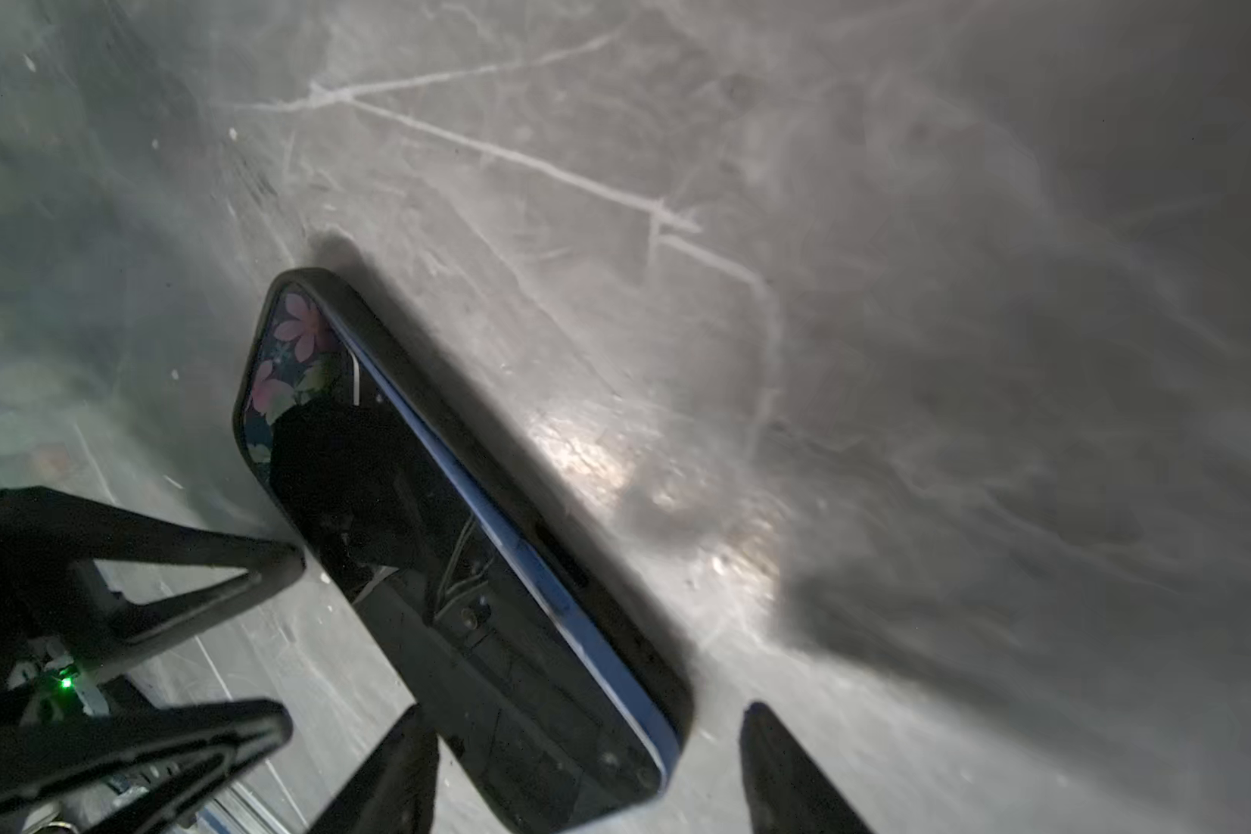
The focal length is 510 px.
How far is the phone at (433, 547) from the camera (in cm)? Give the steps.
Physical size ≈ 14.9 cm
Opposite edges: (261, 322), (632, 805)
Apparent size = √((632 - 261)² + (805 - 322)²) = 609 px
Depth = focal length · physical size / apparent size = 510 · 14.9 / 609 = 12.5 cm
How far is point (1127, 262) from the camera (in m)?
0.068
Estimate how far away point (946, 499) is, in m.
0.086
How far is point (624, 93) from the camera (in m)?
0.090
